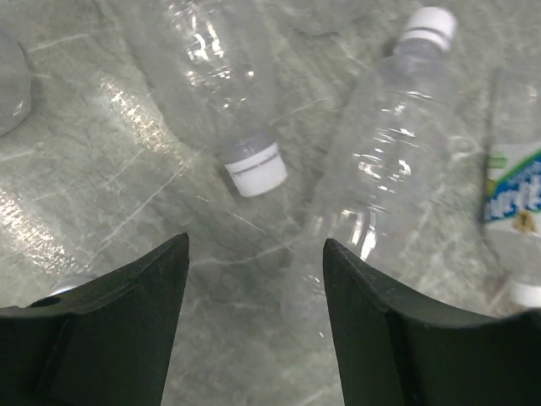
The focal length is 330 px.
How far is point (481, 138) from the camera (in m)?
0.282
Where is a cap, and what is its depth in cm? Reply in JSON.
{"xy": [433, 24], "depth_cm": 20.1}
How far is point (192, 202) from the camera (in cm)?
20.4
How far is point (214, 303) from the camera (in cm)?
21.5
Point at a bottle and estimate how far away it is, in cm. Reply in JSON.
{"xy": [204, 54], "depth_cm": 19.8}
